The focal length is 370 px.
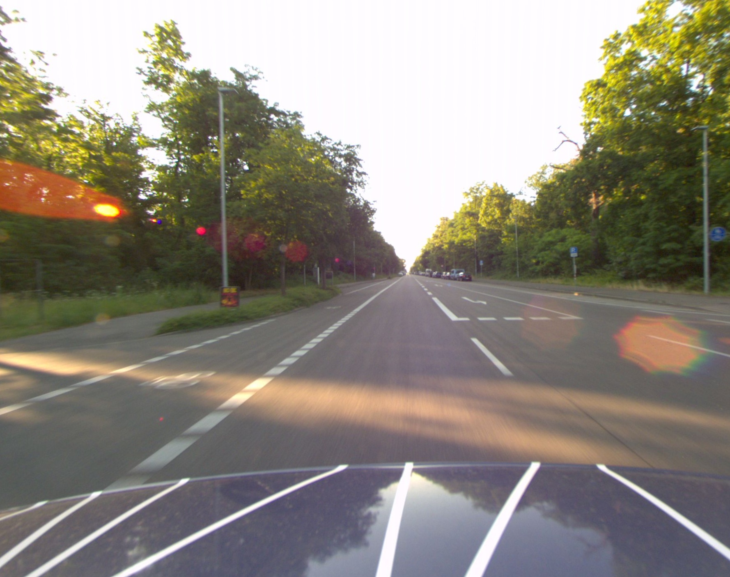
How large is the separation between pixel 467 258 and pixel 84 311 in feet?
219

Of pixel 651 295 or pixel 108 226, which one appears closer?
pixel 651 295

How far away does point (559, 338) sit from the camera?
8.50 meters

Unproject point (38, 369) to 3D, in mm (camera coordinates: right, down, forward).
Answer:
(-6629, 1661, 8723)

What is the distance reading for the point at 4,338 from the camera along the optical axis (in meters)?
12.7

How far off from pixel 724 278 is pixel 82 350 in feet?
94.1

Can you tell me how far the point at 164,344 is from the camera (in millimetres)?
11129

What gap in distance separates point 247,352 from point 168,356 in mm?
1847

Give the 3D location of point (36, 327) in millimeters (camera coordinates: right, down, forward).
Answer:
(-10872, 1271, 14150)

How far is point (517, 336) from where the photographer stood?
29.3 feet

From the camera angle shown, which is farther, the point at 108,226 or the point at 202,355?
the point at 108,226

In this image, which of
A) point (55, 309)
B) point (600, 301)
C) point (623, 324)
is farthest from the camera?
point (600, 301)

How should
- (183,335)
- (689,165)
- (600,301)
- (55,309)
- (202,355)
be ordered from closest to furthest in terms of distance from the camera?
(202,355)
(183,335)
(55,309)
(600,301)
(689,165)

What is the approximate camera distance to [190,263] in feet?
86.4

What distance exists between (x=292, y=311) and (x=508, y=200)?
55839 millimetres

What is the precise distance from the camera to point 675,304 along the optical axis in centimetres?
1538

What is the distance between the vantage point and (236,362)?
26.2 feet

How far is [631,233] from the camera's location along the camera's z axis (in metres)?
22.9

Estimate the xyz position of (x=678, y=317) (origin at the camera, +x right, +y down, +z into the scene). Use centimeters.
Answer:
(1097, 101, 1178)

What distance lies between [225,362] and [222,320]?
224 inches

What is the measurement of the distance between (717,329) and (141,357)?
573 inches

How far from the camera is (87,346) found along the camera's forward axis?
456 inches

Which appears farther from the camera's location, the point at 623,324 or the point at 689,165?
the point at 689,165
